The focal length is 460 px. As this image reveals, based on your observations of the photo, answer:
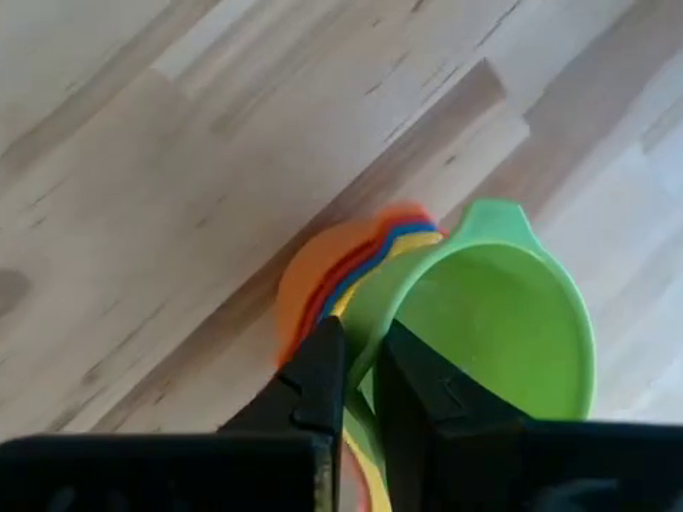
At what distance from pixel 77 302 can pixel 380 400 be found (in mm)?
147

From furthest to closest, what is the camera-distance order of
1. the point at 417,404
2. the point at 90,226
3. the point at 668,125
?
1. the point at 668,125
2. the point at 90,226
3. the point at 417,404

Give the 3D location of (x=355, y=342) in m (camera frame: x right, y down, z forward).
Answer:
(0.003, 0.018, 0.097)

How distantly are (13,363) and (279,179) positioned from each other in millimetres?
130

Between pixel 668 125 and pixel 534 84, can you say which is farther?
pixel 668 125

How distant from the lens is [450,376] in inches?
3.00

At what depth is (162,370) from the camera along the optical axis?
7.68 inches

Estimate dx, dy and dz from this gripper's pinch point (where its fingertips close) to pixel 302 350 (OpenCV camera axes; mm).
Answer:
(-11, -2, -25)

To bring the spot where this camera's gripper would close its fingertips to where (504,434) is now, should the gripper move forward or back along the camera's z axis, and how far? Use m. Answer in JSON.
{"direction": "back", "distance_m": 0.067}

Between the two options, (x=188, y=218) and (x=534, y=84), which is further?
(x=534, y=84)

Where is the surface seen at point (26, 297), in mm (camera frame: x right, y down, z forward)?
(-123, 16, 172)

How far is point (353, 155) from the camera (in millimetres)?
203

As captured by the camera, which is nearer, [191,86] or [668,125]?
[191,86]

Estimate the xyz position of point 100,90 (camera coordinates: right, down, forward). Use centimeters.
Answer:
(-9.0, -6.2, 16.6)

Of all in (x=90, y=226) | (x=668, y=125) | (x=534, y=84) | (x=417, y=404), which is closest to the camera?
(x=417, y=404)

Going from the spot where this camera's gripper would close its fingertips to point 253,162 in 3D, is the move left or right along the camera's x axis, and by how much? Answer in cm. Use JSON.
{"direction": "left", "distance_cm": 4.0}

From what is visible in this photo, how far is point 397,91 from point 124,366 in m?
0.166

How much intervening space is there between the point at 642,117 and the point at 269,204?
7.85 inches

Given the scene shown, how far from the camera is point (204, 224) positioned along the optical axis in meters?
0.188

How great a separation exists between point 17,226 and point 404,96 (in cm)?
16.6

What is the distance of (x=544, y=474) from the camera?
0.037 meters

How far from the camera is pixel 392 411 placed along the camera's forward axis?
76mm

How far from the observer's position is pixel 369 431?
0.297ft

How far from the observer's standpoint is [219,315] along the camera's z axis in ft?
0.650

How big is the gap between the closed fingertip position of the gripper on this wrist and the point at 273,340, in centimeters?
10.7

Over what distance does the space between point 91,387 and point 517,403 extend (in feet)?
0.538

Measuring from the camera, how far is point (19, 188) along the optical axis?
16.4cm
